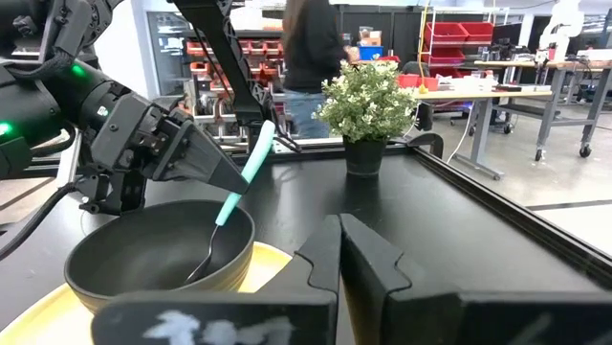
How far is the spot at (170, 60) from the spot at (224, 284) in cm?
522 centimeters

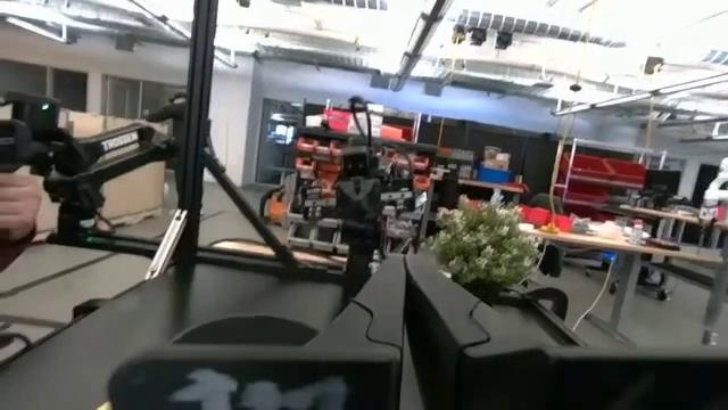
How far is the spot at (458, 321) from the spot at (676, 108) in cm?
591 centimeters

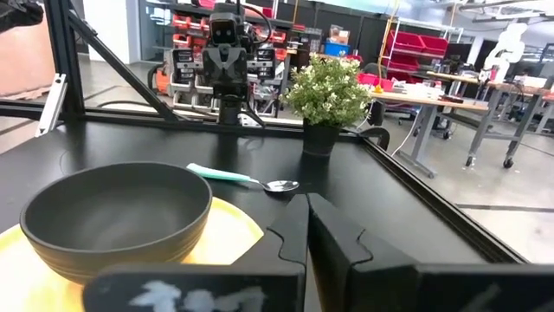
How far is the spot at (61, 182) from the spot at (406, 136) in cm?
380 centimeters

